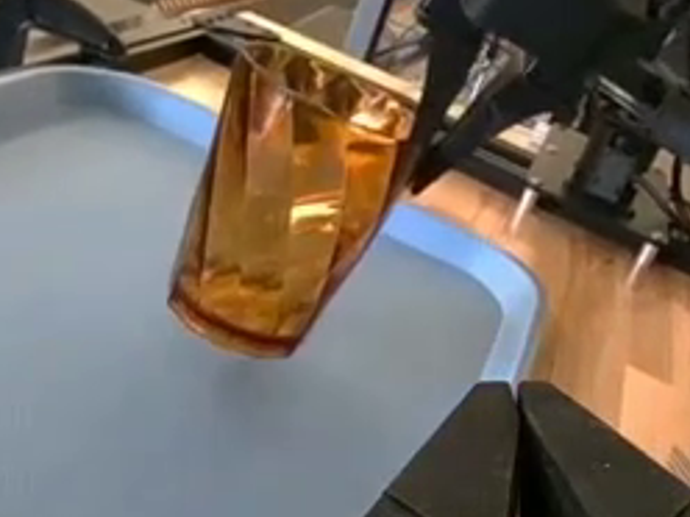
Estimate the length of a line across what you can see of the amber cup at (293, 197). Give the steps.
Physical span: about 7.5 cm
Opposite edges: (204, 172), (383, 223)
Span in pixels = sqrt((383 - 204)^2 + (223 - 172)^2) = 186 px
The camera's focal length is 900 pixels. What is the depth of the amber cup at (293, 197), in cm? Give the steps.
Distance from the camera = focal length * physical span / span in pixels = 900 * 7.5 / 186 = 36.3 cm
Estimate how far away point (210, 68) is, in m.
0.755
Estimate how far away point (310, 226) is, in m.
0.360
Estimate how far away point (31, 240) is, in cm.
44.4
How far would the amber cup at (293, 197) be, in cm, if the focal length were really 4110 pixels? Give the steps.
Distance from the camera = focal length * physical span / span in pixels = 4110 * 7.5 / 186 = 165.7 cm
